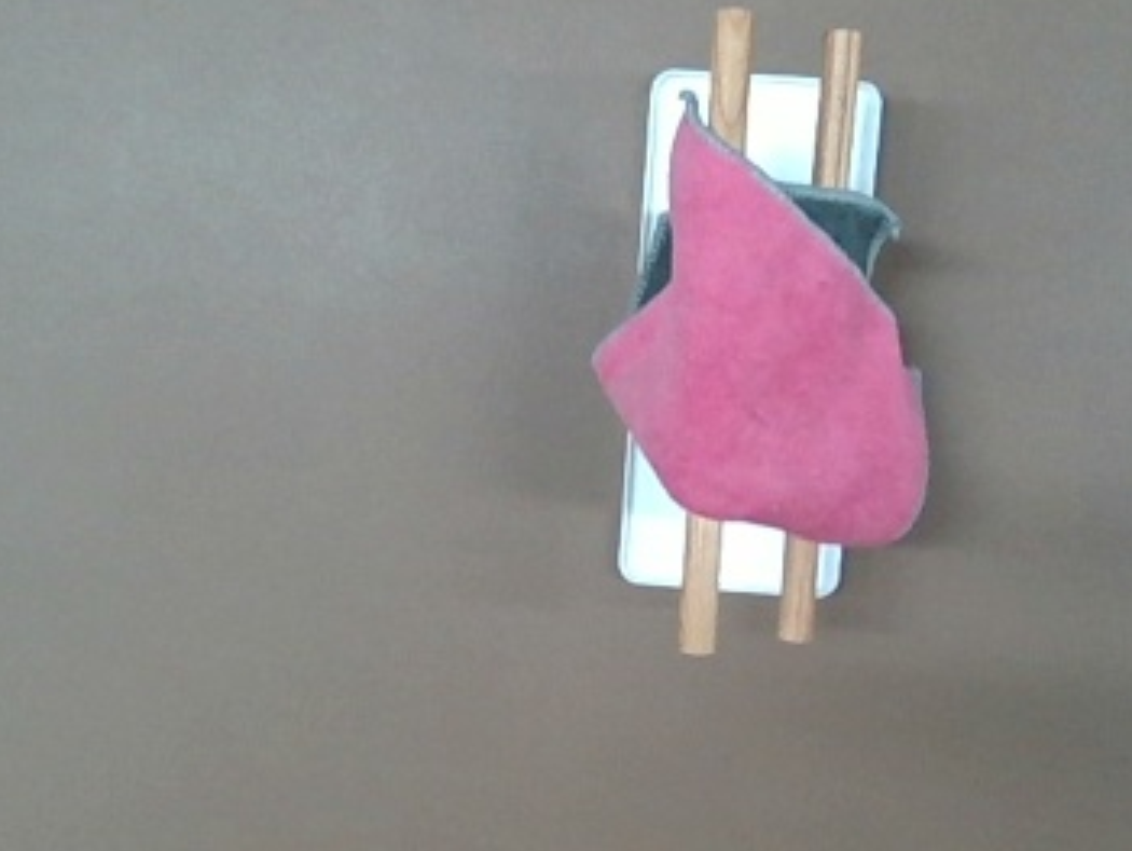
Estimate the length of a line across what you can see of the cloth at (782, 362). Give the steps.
Physical size ≈ 13.4 cm
Edge pixels: (724, 519), (845, 195)
Size in the image = √((845 − 724)² + (519 − 195)²) = 346 px
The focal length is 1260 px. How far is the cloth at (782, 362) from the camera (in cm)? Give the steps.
Distance from the camera = focal length × physical size / size in the image = 1260 × 13.4 / 346 = 48.8 cm
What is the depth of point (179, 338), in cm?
60.7
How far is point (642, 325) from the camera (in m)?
0.55
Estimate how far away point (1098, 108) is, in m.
0.58
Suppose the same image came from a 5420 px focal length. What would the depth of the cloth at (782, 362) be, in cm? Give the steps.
Distance from the camera = focal length × physical size / size in the image = 5420 × 13.4 / 346 = 209.9 cm
